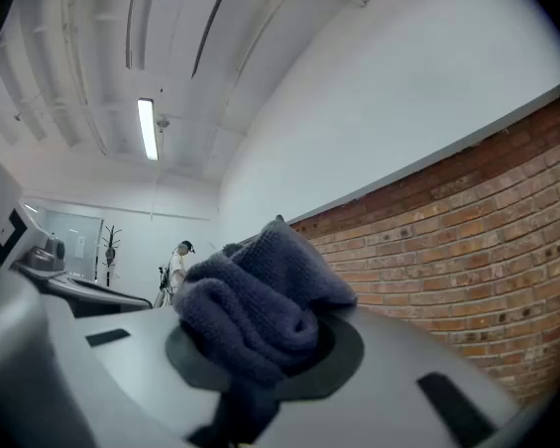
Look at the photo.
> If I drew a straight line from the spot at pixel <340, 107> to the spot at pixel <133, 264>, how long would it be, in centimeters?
Approx. 379.9 cm
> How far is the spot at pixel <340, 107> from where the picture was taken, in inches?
Approx. 28.0 in
